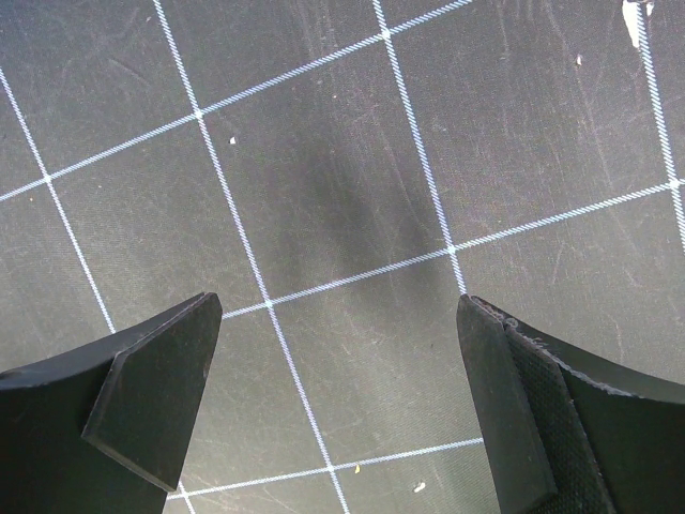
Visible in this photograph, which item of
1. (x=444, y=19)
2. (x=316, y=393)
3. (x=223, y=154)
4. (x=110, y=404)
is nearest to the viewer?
(x=110, y=404)

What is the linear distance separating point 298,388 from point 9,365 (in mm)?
200

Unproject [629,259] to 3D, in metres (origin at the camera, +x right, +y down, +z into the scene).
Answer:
(0.138, 0.002, 0.200)

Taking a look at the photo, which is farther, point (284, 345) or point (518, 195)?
point (284, 345)

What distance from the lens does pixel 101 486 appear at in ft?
0.27

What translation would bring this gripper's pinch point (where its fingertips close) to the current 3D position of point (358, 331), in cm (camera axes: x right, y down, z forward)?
(1.0, 2.3, 8.2)

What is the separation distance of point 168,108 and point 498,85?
169 mm

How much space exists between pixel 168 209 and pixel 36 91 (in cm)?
10.0

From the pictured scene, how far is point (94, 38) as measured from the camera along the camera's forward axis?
8.75 inches

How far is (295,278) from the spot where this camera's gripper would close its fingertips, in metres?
0.09

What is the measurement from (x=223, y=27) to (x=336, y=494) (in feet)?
0.89

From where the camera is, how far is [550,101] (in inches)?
7.56

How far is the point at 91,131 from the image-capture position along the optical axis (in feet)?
0.77

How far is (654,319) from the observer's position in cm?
20.4

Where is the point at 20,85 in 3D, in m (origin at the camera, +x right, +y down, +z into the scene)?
(-0.183, -0.097, 0.235)

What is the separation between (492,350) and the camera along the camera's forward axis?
11.5 cm

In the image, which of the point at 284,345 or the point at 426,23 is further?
the point at 284,345

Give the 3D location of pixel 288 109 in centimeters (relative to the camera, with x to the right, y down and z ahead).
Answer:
(-2.8, -7.5, 21.3)

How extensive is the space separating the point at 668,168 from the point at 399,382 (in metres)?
0.17

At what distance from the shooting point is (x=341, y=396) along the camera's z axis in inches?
9.51

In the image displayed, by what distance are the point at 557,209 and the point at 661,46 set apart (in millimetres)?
80

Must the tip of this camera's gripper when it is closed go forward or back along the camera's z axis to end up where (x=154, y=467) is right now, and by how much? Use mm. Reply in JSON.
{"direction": "back", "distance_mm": 48}

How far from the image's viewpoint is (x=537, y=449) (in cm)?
8.9

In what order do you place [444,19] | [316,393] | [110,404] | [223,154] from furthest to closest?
[316,393] → [223,154] → [444,19] → [110,404]

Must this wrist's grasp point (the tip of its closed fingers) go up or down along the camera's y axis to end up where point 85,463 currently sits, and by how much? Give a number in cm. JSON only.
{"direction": "down", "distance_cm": 1.9}

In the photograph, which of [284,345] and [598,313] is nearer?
[598,313]

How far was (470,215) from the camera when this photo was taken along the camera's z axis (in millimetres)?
209
